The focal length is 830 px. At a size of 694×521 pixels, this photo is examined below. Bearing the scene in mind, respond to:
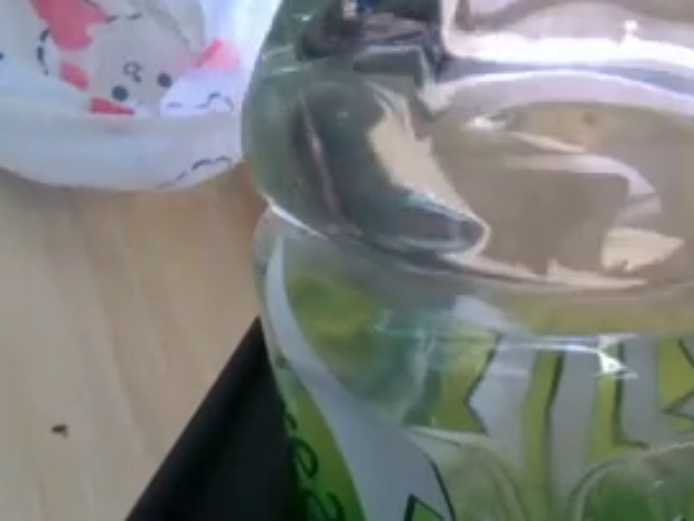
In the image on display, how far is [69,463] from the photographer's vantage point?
0.268 metres

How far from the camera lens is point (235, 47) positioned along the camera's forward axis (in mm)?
383

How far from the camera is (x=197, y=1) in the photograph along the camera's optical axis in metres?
0.400

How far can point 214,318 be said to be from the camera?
0.378m

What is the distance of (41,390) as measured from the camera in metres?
0.276

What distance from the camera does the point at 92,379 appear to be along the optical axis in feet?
0.969

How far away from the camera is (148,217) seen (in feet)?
1.234

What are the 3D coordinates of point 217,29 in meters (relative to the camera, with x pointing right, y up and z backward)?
(-0.055, 0.102, -0.389)

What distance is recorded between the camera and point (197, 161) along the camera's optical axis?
1.071ft

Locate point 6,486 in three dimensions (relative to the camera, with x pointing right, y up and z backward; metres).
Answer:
(-0.095, -0.065, -0.245)

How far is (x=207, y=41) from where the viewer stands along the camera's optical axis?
39.1cm

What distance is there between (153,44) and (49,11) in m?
0.044

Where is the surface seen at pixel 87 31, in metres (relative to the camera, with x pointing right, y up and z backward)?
(-0.111, 0.099, -0.389)
